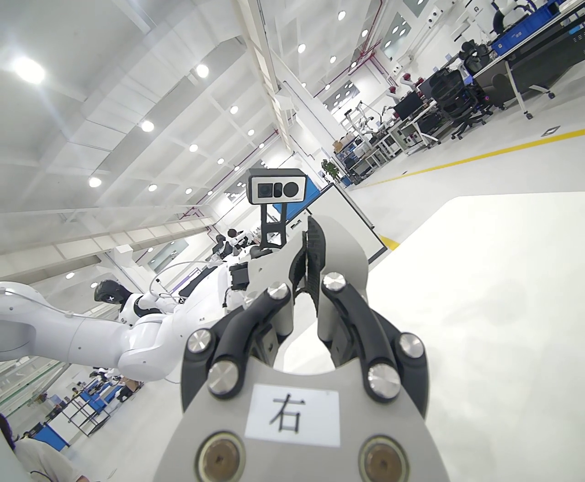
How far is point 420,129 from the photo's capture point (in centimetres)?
471.1

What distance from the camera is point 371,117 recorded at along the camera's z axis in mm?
6031

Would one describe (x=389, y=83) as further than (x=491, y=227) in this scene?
Yes

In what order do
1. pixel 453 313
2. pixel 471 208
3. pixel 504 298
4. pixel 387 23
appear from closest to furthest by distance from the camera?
pixel 504 298, pixel 453 313, pixel 471 208, pixel 387 23

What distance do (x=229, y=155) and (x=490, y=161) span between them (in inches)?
215.10

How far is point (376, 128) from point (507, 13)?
3753 mm

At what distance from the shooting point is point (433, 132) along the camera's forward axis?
4746 mm

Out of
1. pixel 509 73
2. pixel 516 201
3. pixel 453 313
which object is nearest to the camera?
pixel 453 313

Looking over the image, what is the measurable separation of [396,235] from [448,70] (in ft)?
11.14

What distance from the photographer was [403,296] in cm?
39.9

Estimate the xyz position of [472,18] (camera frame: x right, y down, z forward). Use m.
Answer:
(2.726, -3.274, 3.009)

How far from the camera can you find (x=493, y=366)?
0.678 ft

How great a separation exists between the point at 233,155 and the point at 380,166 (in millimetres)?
4174

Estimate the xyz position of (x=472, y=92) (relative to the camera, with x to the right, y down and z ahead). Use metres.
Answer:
(2.994, -2.325, 3.514)

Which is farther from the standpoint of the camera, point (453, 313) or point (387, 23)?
point (387, 23)

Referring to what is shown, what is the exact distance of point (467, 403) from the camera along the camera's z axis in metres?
0.20

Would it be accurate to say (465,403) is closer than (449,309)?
Yes

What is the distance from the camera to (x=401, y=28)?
17.443 ft

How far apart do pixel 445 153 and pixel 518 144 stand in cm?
171.7

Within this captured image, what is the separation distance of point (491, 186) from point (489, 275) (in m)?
2.12

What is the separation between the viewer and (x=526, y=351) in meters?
0.19

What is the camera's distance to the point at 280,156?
651.3 centimetres

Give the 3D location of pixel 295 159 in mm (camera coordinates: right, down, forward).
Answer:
(21, -2109, 6492)
